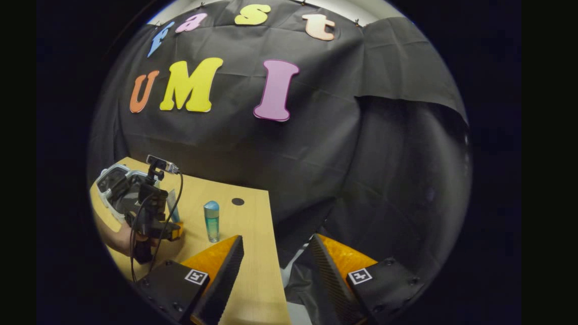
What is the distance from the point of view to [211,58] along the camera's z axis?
0.61m

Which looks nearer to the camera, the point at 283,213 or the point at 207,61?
the point at 207,61

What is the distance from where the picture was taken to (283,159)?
83.3 centimetres

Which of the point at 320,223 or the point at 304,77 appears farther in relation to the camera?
the point at 320,223

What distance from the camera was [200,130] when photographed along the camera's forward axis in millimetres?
722

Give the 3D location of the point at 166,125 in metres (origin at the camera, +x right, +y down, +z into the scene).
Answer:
(-0.625, -0.241, 0.677)

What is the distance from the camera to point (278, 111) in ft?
2.46

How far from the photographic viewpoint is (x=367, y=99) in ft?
2.66

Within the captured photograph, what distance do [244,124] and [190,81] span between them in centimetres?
40.1

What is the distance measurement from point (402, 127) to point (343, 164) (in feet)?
1.34

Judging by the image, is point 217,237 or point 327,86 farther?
point 327,86

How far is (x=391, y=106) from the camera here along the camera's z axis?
660 millimetres

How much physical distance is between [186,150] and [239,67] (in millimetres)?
540

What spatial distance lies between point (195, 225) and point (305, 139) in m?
0.65

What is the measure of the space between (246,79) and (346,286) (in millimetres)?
842

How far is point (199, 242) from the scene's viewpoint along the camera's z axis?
39.4 centimetres

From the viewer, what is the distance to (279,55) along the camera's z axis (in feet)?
2.18

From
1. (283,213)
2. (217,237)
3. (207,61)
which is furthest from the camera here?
(283,213)

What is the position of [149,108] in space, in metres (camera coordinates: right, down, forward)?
(-0.737, -0.366, 0.616)

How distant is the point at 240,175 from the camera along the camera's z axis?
821 millimetres

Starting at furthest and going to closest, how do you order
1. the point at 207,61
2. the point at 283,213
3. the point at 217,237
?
1. the point at 283,213
2. the point at 207,61
3. the point at 217,237

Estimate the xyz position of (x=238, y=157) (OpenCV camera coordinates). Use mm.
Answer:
(-246, -29, 794)

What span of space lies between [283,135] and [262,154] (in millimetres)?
146
